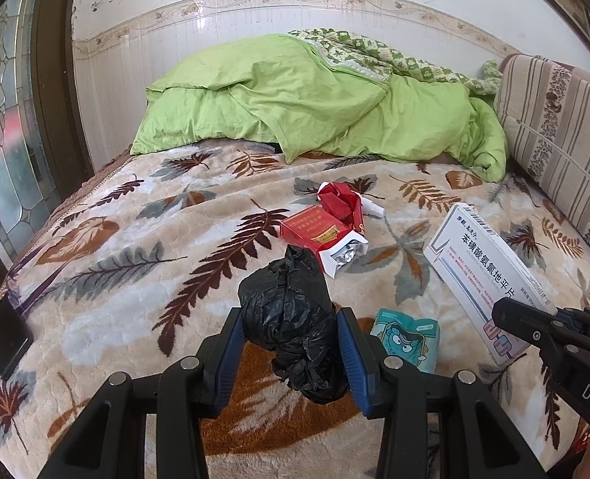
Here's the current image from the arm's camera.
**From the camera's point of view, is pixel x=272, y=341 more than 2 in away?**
yes

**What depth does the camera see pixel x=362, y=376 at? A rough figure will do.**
7 cm

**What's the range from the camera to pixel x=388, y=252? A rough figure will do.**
29 cm

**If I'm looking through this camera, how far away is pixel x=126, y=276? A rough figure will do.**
24 cm

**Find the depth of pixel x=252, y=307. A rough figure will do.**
11 cm

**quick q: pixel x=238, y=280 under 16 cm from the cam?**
no

